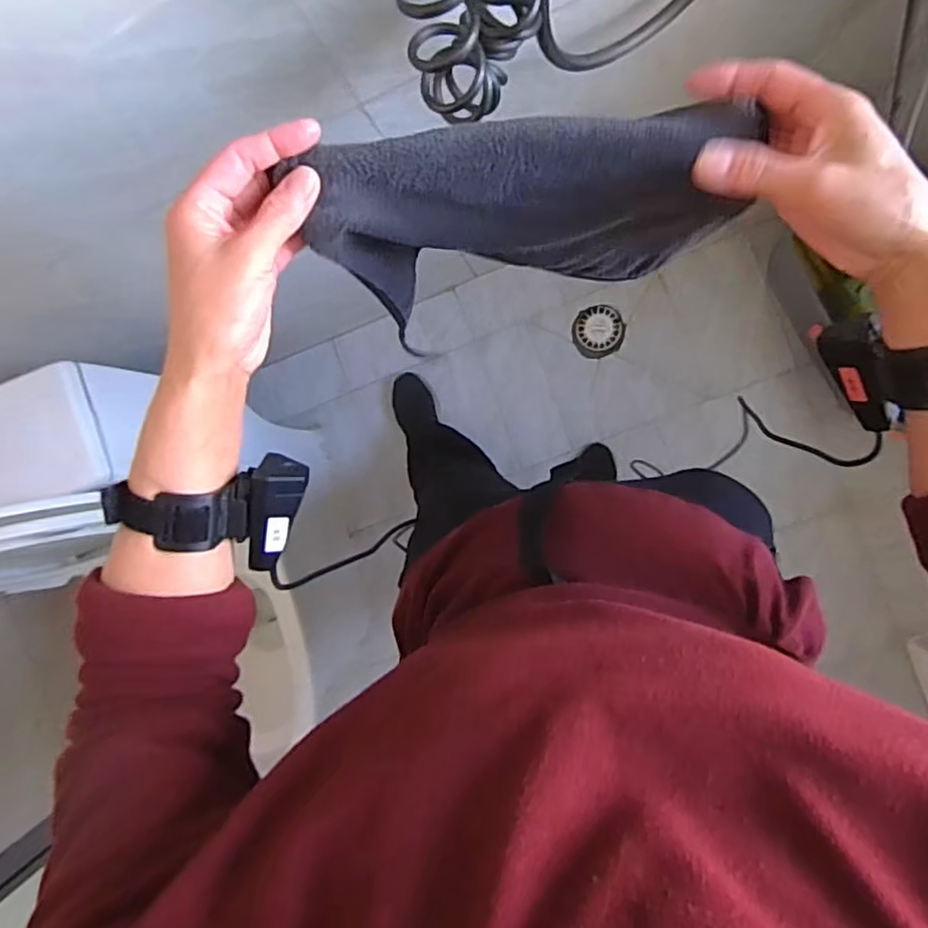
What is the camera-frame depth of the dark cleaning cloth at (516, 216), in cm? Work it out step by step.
Edge pixels: (271, 183), (761, 108)
Actual size across the line of sight ≈ 33.8 cm
Size in pixels = √((761 − 271)² + (183 − 108)²) = 496 px
Focal length ≈ 660 px
Depth = focal length × actual size ÷ size in pixels = 660 × 33.8 ÷ 496 = 45.0 cm
